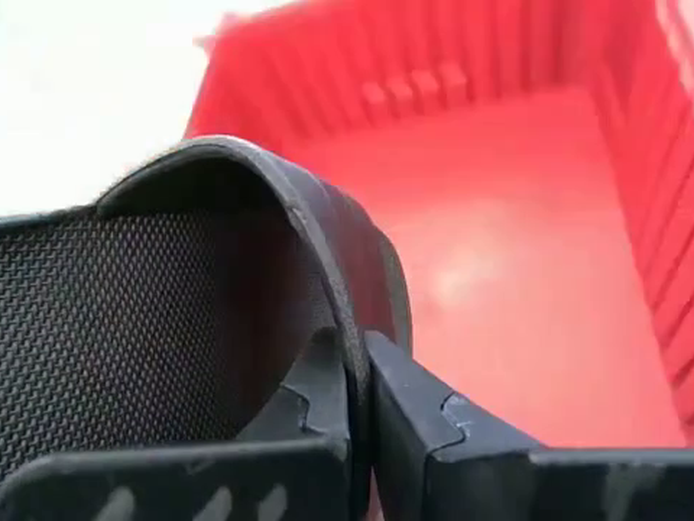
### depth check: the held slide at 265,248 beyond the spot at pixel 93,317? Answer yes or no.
Yes.

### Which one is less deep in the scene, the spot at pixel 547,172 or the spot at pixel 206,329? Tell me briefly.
The spot at pixel 206,329, by the look of it.

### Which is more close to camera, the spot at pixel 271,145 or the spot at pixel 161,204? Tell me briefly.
Closer: the spot at pixel 161,204

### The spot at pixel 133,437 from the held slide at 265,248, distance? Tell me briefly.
0.071 m

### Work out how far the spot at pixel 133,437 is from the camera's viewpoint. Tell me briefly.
Around 0.130 m.

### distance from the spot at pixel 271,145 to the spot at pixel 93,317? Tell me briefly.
Roughly 0.459 m in a straight line.

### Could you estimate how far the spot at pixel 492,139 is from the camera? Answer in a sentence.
The camera is 0.542 m from the spot at pixel 492,139.

